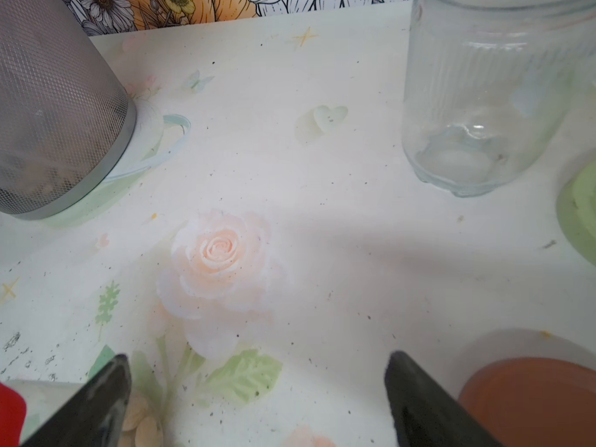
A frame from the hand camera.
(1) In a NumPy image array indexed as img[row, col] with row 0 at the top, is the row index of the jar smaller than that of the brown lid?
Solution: yes
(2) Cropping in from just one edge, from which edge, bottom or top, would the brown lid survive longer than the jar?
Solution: top
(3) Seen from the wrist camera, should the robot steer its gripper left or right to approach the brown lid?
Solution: right
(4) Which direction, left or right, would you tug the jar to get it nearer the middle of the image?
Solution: left
